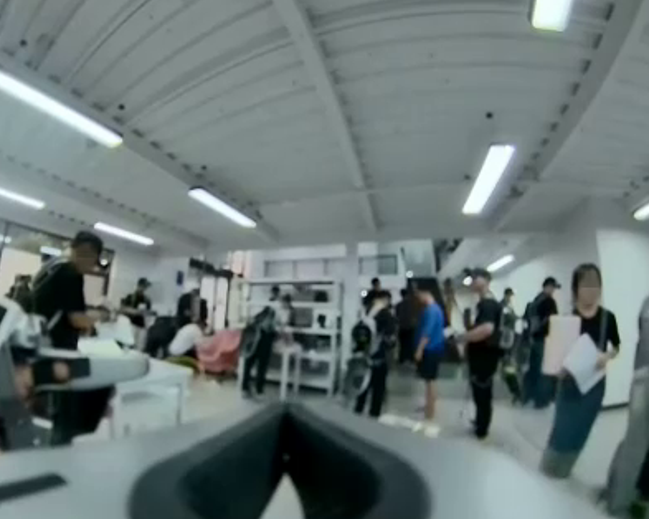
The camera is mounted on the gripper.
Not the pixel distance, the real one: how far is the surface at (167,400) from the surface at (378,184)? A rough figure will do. 3.2 m
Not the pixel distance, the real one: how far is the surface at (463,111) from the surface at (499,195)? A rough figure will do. 1.8 m
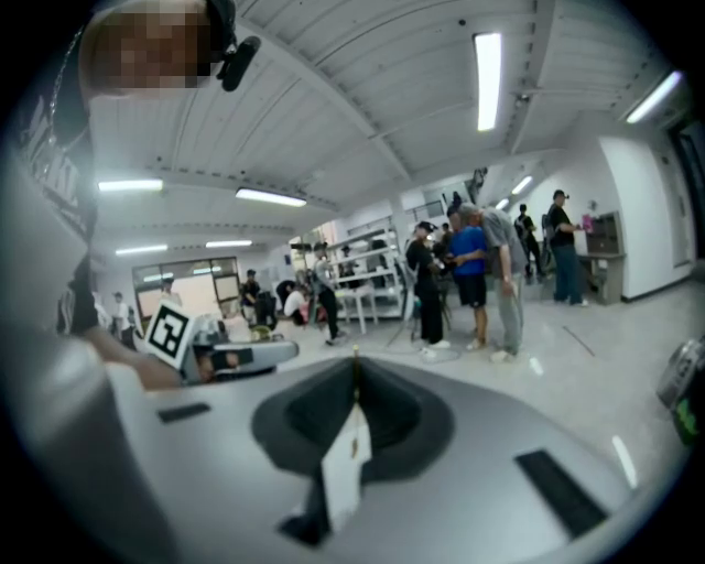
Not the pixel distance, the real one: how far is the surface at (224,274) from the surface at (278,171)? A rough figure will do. 4.8 m
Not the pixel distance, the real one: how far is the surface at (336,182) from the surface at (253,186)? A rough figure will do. 1.5 m
